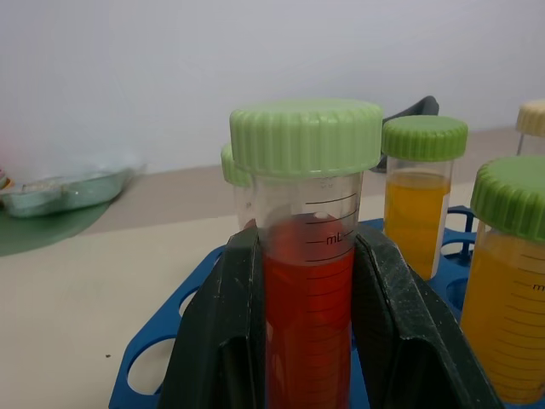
18 centimeters — is the red tube seen at (308, 290) closer than that to the camera?
Answer: Yes
The spot at (477, 193) vs the spot at (327, 279): is the first one farther from the camera?
Answer: Yes
Say the depth of the spot at (425, 141).
Answer: Roughly 13.8 centimeters.
